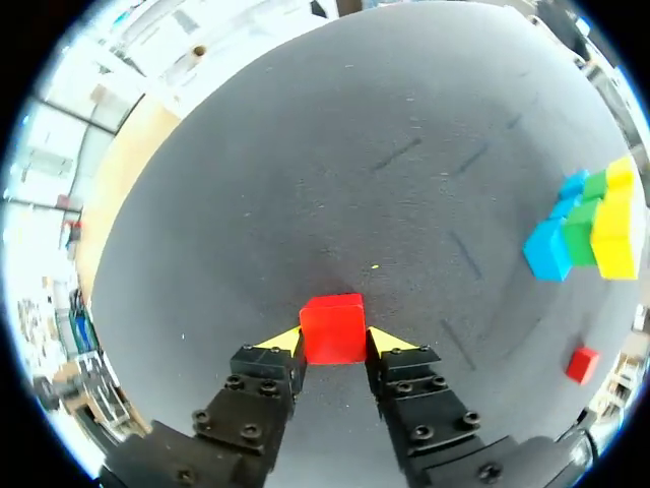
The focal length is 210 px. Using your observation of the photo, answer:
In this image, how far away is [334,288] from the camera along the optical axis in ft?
0.40

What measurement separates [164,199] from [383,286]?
0.20 metres

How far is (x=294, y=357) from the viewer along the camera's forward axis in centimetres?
8.1

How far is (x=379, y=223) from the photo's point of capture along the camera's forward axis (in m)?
0.12

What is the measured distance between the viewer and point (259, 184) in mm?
131

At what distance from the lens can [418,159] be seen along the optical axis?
0.12 metres

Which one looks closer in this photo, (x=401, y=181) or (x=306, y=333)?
(x=306, y=333)

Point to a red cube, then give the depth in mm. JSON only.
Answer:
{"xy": [333, 326], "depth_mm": 95}

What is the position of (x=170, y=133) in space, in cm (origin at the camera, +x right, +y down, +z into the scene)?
(-17.5, -12.2, 15.1)

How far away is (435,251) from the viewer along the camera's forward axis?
11.5 cm

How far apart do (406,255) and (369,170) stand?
0.182 ft

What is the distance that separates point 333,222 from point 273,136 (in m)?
0.08

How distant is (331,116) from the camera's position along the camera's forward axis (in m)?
0.13

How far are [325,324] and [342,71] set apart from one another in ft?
0.59

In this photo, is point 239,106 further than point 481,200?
Yes

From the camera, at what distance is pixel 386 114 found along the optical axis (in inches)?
4.80

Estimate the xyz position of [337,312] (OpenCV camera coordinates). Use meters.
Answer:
(0.001, 0.029, 0.095)
